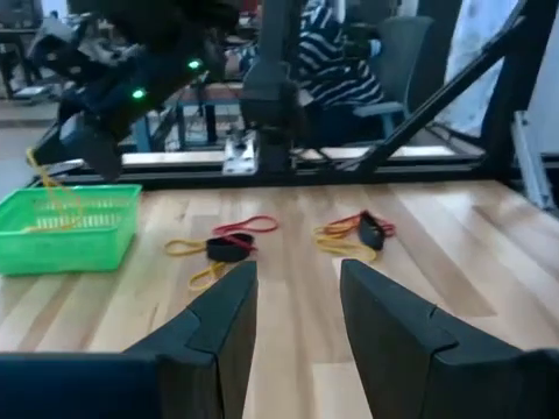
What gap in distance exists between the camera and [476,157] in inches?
24.86

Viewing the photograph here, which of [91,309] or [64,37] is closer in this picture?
[64,37]

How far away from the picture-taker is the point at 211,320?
68mm

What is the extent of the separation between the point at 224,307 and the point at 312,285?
313 millimetres

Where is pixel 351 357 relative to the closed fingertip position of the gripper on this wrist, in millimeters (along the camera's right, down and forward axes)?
(49, 97, 187)

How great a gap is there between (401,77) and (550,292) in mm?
1321

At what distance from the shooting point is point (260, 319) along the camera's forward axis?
33.4cm

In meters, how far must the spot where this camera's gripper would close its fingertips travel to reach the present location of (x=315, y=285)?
0.28

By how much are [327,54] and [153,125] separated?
876mm

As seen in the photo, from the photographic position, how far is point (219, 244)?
412mm

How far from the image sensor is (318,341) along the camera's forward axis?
311 mm

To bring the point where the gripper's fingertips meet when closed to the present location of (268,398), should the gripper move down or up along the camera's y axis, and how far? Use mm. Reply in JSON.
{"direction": "down", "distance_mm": 113}

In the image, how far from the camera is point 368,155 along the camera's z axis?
59.8cm

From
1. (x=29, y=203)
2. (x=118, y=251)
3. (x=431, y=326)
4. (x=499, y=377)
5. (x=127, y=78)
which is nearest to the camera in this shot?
(x=499, y=377)

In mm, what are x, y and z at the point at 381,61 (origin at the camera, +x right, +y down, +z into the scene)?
(419, -611, 1564)

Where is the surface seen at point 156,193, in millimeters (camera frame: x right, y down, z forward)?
(-189, -24, 576)

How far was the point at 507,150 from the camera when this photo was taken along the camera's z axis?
59.9cm

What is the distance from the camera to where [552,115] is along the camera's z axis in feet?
8.52

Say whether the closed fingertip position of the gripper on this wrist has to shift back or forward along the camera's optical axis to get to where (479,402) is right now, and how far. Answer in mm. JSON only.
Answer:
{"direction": "back", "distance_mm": 60}

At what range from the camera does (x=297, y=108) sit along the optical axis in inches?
21.52

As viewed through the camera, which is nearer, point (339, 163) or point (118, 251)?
point (118, 251)

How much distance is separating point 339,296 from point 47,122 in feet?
16.54

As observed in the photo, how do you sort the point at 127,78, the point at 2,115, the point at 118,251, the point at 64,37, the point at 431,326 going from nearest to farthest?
1. the point at 431,326
2. the point at 64,37
3. the point at 127,78
4. the point at 118,251
5. the point at 2,115

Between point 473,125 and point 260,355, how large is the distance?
354.9cm

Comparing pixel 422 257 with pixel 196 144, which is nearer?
pixel 422 257

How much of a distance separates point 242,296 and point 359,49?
159.8cm

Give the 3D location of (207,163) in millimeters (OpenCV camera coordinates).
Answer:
(-122, -78, 640)
